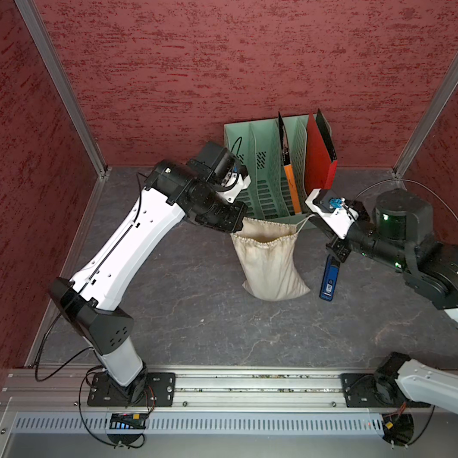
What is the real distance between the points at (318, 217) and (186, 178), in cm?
27.3
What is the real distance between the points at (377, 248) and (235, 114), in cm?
72.3
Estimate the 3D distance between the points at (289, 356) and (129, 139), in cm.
90.3
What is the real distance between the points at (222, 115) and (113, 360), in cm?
79.6
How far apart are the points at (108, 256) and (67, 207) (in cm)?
70.4
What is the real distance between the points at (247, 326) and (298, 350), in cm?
14.4
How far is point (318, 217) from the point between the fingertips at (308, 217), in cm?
3.1
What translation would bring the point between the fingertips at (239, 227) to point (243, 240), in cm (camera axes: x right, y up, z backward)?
0.8, -2.4, 4.9
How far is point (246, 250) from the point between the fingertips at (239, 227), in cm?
5.6
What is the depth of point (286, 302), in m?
0.899
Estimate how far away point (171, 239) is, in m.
1.039
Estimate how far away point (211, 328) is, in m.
0.854
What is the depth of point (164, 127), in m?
1.118
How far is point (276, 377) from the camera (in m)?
0.785
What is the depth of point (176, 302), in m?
0.895
